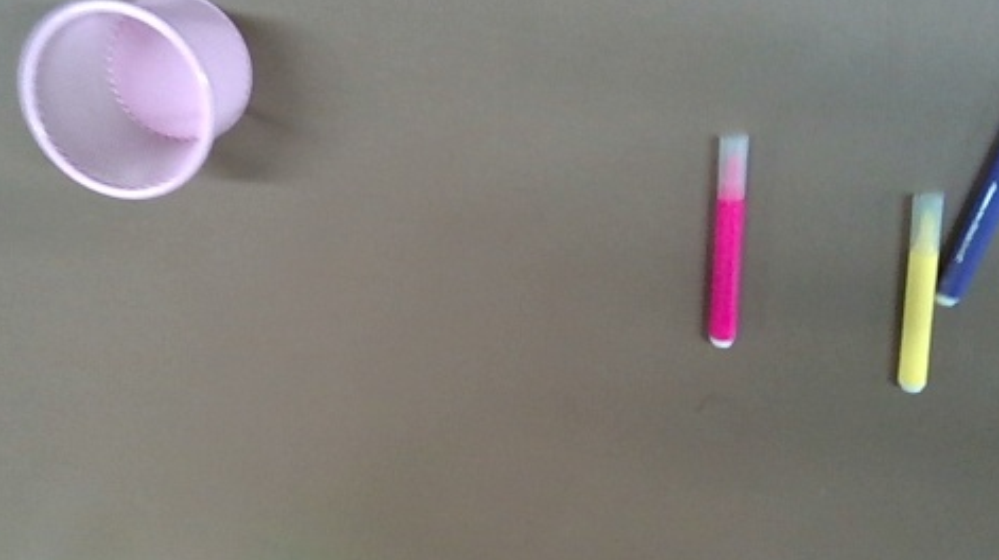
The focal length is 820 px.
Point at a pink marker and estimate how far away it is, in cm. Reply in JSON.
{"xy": [730, 181], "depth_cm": 46.9}
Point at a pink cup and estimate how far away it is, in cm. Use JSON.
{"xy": [128, 85], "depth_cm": 45.9}
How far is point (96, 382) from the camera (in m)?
0.56
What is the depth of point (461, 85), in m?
0.46
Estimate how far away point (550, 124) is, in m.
0.47
